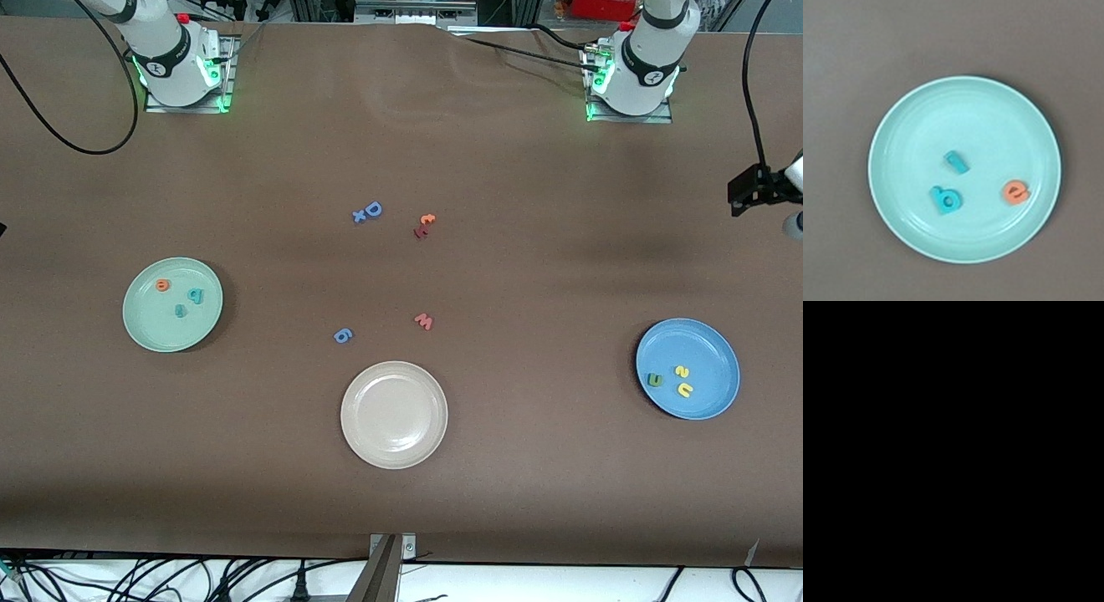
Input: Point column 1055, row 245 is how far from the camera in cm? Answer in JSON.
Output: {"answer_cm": 61.5}
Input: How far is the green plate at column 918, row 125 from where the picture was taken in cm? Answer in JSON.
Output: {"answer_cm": 59.7}
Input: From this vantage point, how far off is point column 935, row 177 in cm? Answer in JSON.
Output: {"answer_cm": 60.7}
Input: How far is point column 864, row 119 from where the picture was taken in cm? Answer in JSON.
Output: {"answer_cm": 61.1}
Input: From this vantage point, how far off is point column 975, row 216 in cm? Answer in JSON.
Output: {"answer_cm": 61.0}
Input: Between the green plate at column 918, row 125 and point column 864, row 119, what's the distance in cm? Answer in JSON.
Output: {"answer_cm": 5.9}
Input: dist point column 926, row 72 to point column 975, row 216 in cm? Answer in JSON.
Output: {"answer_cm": 16.2}
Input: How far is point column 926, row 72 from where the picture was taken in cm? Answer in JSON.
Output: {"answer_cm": 59.4}
